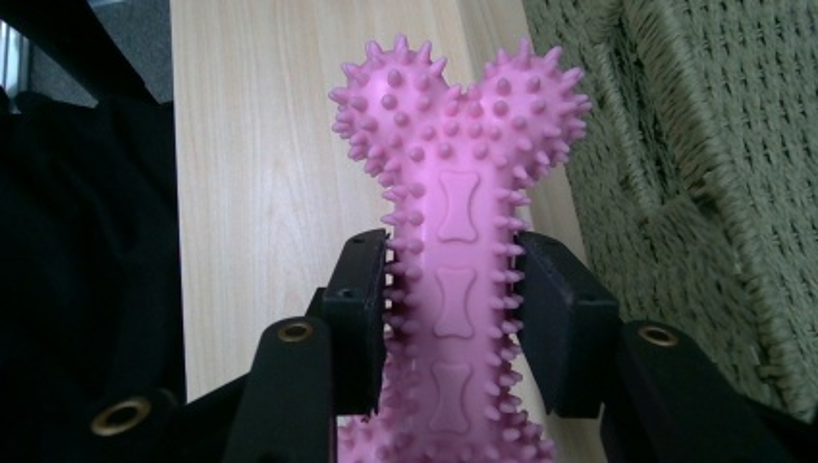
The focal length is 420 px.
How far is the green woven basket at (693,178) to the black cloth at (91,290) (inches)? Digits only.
14.9
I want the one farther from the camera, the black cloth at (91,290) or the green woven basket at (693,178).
black cloth
